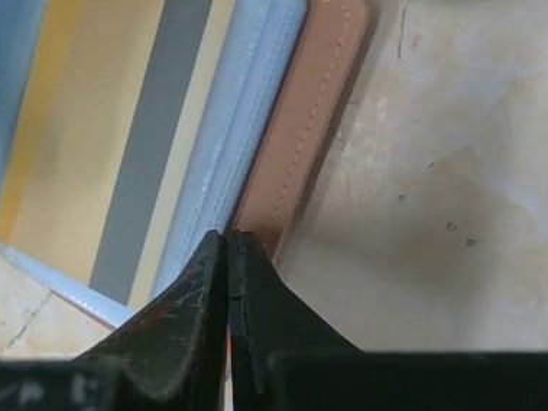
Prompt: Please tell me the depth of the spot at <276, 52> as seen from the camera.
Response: 14.6 centimeters from the camera.

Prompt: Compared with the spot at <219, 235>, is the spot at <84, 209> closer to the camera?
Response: no

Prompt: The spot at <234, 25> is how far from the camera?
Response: 14.7 centimeters, roughly.

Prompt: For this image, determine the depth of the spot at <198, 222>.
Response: Estimated at 15.5 centimeters.

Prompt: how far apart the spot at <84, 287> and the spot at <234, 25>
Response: I get 8.0 centimeters.

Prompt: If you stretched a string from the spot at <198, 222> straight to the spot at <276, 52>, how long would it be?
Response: My estimate is 4.6 centimeters.

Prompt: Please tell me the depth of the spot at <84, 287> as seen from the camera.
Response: It's 16.7 centimeters away.

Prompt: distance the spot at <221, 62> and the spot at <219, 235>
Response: Just about 4.2 centimeters.

